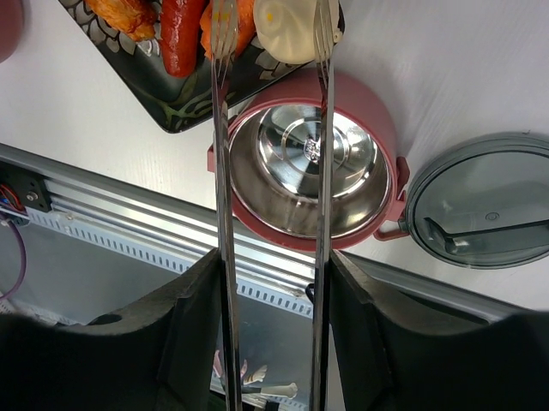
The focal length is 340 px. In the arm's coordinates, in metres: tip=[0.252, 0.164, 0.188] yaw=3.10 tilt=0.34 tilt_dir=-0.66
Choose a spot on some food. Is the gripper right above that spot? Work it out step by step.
Food: at (180, 17)
Where the gripper would land: (333, 104)
Gap right in the image ≈ -0.112 m
Gap up in the image ≈ 0.066 m
Image right, in the arm's axes = (cos(yaw), sin(yaw)) = (cos(3.10), sin(3.10)) = (-0.999, 0.042)
Image up, in the arm's axes = (-sin(yaw), cos(yaw)) = (-0.042, -0.999)
Move = gap right * image right + gap up * image up = -0.112 * (-0.999, 0.042) + 0.066 * (-0.042, -0.999) = (0.109, -0.071) m
New position = tip + move = (0.252, 0.164) + (0.109, -0.071) = (0.361, 0.093) m
Distance to move = sqrt(0.109^2 + (-0.071)^2) = 0.130 m
Lined up (within 0.02 m)? 0.130 >= 0.02, so no
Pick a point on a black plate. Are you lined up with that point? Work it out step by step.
Black plate: at (177, 103)
Where the gripper would land: (333, 104)
Gap right in the image ≈ -0.138 m
Gap up in the image ≈ -0.007 m
Image right, in the arm's axes = (cos(yaw), sin(yaw)) = (cos(3.10), sin(3.10)) = (-0.999, 0.042)
Image up, in the arm's axes = (-sin(yaw), cos(yaw)) = (-0.042, -0.999)
Move = gap right * image right + gap up * image up = -0.138 * (-0.999, 0.042) + (-0.007) * (-0.042, -0.999) = (0.138, 0.001) m
New position = tip + move = (0.252, 0.164) + (0.138, 0.001) = (0.390, 0.165) m
Distance to move = sqrt(0.138^2 + 0.001^2) = 0.138 m
Lined up (within 0.02 m)? 0.138 >= 0.02, so no
